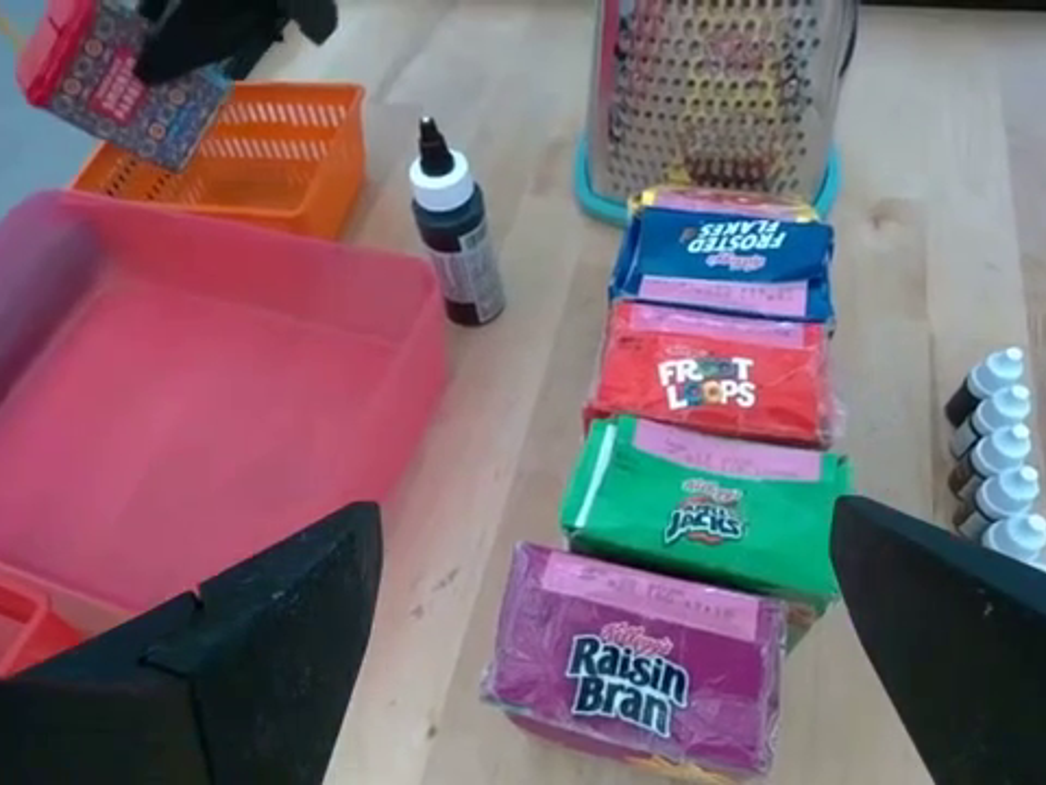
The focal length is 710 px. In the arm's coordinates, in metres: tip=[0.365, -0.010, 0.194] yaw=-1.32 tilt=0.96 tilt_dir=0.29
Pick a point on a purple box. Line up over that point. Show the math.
Purple box: at (635, 681)
Spot straight below the gripper: (600, 657)
Gap right in the image: about 0.008 m
Gap up in the image: about -0.005 m
Image right, in the arm's axes = (cos(yaw), sin(yaw)) = (cos(-1.32), sin(-1.32)) = (0.248, -0.969)
Image up, in the arm's axes = (-sin(yaw), cos(yaw)) = (0.969, 0.248)
Move = gap right * image right + gap up * image up = 0.008 * (0.248, -0.969) + (-0.005) * (0.969, 0.248) = (-0.003, -0.009) m
New position = tip + move = (0.365, -0.010) + (-0.003, -0.009) = (0.362, -0.019) m
Length of the move = sqrt((-0.003)^2 + (-0.009)^2) = 0.009 m
Lined up before the move (within 0.02 m)? 0.009 < 0.02, so yes
